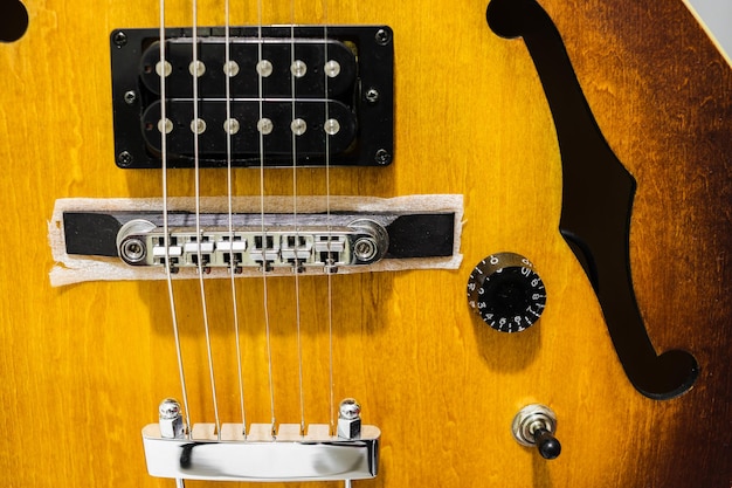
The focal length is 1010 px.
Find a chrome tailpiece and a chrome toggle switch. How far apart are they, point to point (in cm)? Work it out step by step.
Chrome tailpiece: pixel (262, 449), depth ≈ 32.2 cm
Chrome toggle switch: pixel (537, 430), depth ≈ 33.3 cm
Difference in the image plane ≈ 8.9 cm
Depth difference = 33.3 − 32.2 = 1.1 cm
Total distance = √(difference in the image plane² + depth difference²) = √(8.9² + 1.1²) = 9.0 cm
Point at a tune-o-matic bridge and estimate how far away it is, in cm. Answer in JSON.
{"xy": [259, 239], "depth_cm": 31.5}
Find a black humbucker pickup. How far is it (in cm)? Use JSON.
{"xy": [255, 96], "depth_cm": 31.2}
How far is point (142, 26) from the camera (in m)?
0.314
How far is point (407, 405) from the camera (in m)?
0.338
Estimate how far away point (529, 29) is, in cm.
31.5
